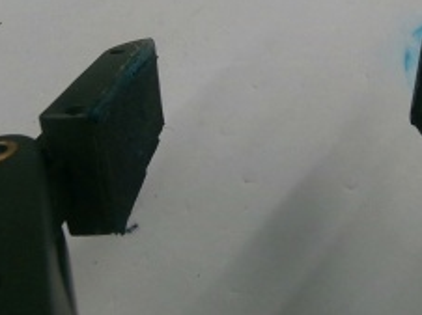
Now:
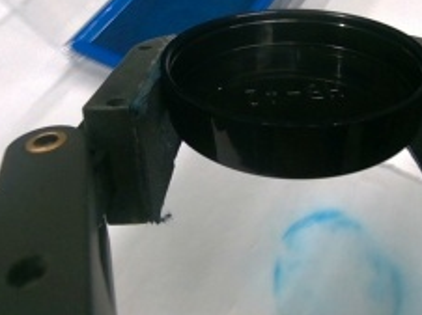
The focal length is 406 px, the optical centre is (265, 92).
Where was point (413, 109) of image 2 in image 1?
on the gripper
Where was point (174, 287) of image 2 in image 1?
[311, 57]
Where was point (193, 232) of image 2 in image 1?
[328, 22]
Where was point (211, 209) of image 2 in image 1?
[346, 8]
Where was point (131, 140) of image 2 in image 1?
on the gripper
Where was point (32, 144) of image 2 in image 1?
on the gripper
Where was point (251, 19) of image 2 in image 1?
out of view
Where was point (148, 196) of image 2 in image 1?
on the gripper
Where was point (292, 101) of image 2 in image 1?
out of view
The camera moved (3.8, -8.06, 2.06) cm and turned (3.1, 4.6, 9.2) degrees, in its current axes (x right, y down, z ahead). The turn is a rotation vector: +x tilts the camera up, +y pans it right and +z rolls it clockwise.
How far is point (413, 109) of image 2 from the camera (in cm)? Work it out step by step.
Same point in image 1: it moves with the camera, so can't triangulate
Depth by eye ~ 7.8 cm
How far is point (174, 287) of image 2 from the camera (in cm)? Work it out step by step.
Same point in image 1: (311, 57)
Lens distortion: small
Without the rotation = (311, 57) rotated by (-3.1, -4.6, -9.2) degrees = (274, 75)
Parallax in y = 75 - 287 = -212 px
Pixels from centre = 75 - 92 = -17 px
Depth = (focal length * move down - pixels from centre * move ahead) / parallax = (406 * (-8.06) - (-17) * 2.06) / (-212) = (-3272.36 - (-35.02)) / (-212) = -3237.34 / (-212) = 15.3 cm
